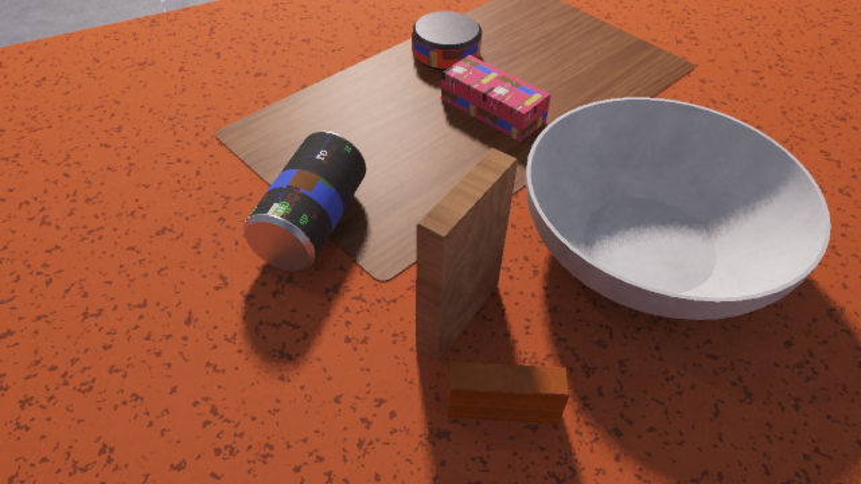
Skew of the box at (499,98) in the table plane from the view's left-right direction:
41°
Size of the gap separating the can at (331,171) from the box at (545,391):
15.4 centimeters
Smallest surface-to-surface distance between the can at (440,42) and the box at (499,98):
2.4 centimeters
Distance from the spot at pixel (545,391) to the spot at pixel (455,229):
13.3 centimeters
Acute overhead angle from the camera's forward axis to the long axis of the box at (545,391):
88°
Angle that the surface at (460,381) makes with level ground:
1°
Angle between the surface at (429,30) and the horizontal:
0°
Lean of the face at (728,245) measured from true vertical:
62°
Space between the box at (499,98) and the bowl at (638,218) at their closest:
6.1 centimeters
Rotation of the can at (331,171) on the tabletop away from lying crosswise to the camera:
72°
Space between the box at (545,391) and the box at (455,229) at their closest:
2.7 centimeters
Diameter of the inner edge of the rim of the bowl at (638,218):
23.9 centimeters
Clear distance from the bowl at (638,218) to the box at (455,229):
2.9 centimeters
